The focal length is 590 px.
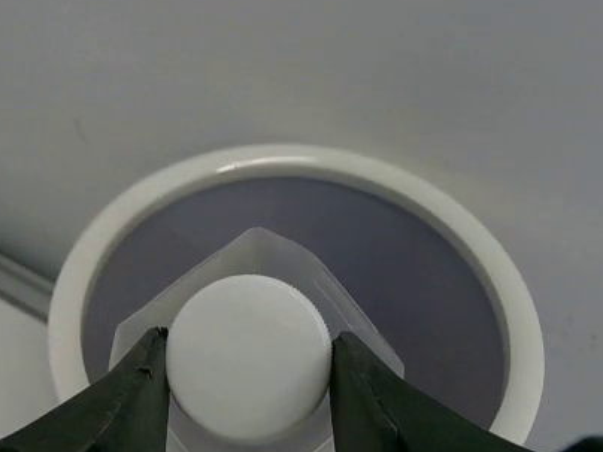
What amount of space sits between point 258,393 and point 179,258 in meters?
0.275

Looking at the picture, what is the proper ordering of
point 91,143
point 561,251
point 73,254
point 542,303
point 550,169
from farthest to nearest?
point 91,143 → point 542,303 → point 561,251 → point 550,169 → point 73,254

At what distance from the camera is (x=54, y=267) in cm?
67.4

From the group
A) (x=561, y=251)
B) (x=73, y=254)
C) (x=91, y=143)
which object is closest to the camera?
(x=73, y=254)

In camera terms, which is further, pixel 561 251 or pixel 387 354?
pixel 387 354

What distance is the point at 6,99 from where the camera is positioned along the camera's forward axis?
54.8 cm

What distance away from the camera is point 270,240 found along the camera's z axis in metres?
0.422

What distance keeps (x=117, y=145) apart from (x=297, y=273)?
0.205m

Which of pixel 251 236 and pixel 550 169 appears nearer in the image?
pixel 550 169

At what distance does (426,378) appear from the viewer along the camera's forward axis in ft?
1.211

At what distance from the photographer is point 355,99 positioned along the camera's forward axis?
15.07 inches

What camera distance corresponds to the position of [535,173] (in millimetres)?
357

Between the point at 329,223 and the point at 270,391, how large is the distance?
28.5 cm

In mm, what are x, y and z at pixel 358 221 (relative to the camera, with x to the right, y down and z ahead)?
(38, -3, 402)

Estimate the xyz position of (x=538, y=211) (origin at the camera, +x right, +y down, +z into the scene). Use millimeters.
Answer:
(144, -9, 369)

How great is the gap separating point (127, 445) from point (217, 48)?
35.7 cm

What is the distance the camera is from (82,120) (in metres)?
0.513

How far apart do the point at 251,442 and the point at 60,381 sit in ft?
0.547

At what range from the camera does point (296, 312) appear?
136 mm

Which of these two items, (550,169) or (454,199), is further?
(454,199)

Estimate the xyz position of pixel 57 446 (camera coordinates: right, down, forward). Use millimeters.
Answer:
(-33, 30, 75)

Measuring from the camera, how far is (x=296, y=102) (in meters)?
0.404

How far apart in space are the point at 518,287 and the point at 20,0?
433 mm
